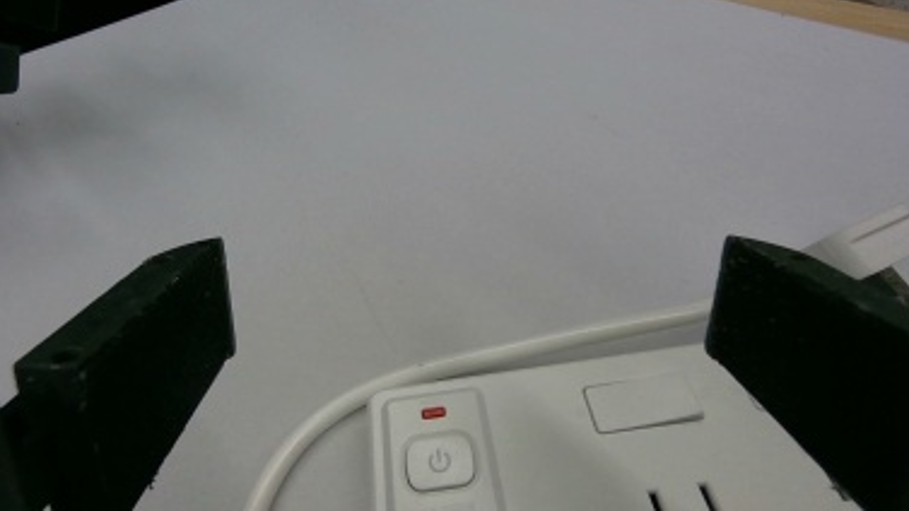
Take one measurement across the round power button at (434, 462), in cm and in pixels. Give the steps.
Real size: about 1.8 cm
Opposite edges: (406, 462), (473, 462)
Size in pixels = 473 - 406 = 67 px
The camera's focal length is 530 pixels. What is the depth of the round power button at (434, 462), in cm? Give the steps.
Distance = focal length * real size / size in pixels = 530 * 1.8 / 67 = 14.2 cm
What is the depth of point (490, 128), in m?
0.284
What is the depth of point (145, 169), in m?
0.287
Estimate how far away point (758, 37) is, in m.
0.326
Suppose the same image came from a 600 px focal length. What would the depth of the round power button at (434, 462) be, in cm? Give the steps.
Distance = focal length * real size / size in pixels = 600 * 1.8 / 67 = 16.1 cm
